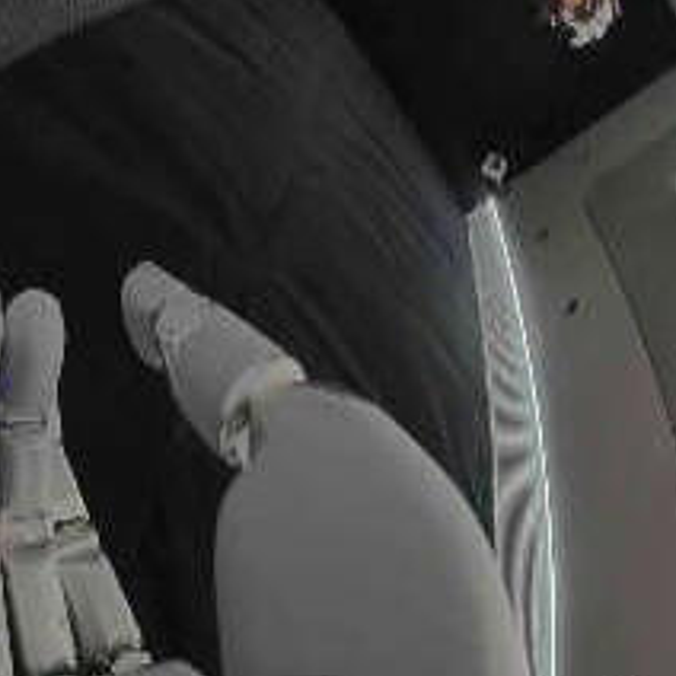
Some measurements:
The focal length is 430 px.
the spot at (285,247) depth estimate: 43.6 inches
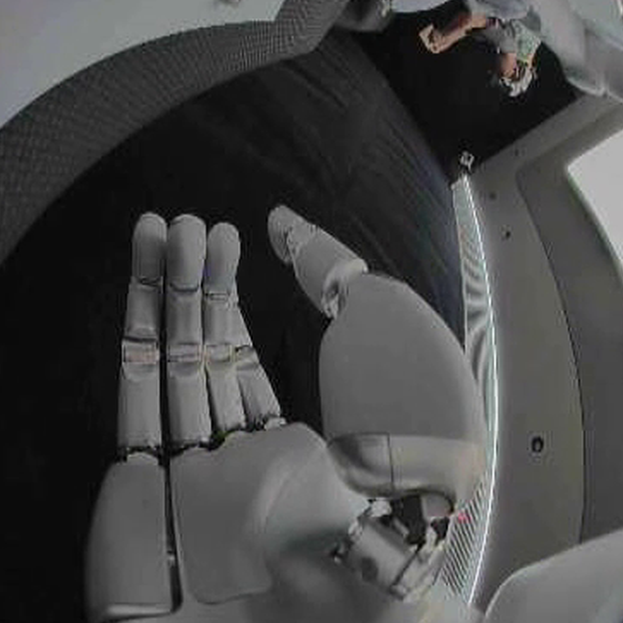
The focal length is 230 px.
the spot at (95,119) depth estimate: 4.7 inches
